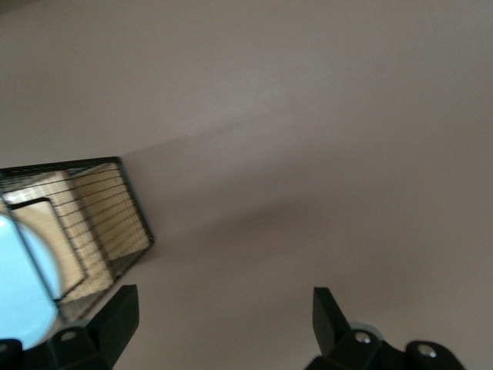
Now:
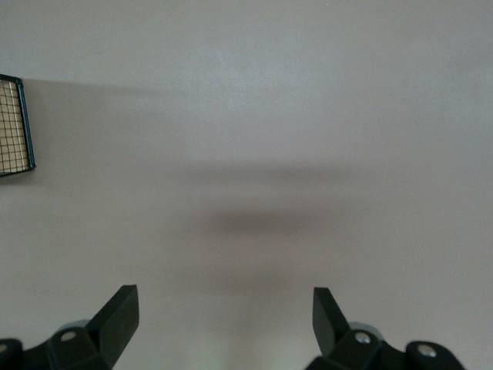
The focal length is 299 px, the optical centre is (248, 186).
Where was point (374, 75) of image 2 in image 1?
[470, 16]
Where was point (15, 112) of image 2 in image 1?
[125, 191]
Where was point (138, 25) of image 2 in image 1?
[216, 60]
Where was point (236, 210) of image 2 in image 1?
[372, 208]
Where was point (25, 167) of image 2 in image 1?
[148, 243]
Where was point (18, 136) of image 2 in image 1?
[134, 214]
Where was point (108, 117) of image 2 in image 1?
[213, 162]
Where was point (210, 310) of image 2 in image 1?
[376, 322]
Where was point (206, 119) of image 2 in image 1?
[313, 127]
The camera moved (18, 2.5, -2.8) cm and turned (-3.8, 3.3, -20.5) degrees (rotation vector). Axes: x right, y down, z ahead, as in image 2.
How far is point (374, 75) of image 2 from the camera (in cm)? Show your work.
Same point in image 1: (470, 16)
Lens distortion: small
Corrected for the turn = (470, 16) rotated by (3.8, -3.3, 20.5) degrees = (498, 84)
Shift in x = 498 − 374 = 124 px
Pixels from centre = 498 − 248 = 250 px
Depth = (focal length × move right − pixels from centre × move ahead) / shift = (299 × 18 − 250 × (-2.8)) / 124 = (5382 − (-700)) / 124 = 6082 / 124 = 49.0 cm
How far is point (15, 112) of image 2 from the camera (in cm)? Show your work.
Same point in image 1: (125, 191)
Lens distortion: small
Corrected for the turn = (125, 191) rotated by (3.8, -3.3, 20.5) degrees = (114, 124)
Shift in x = 114 − 15 = 99 px
Pixels from centre = 114 − 248 = -134 px
Depth = (focal length × move right − pixels from centre × move ahead) / shift = (299 × 18 − (-134) × (-2.8)) / 99 = (5382 − 375.2) / 99 = 5006.8 / 99 = 50.6 cm
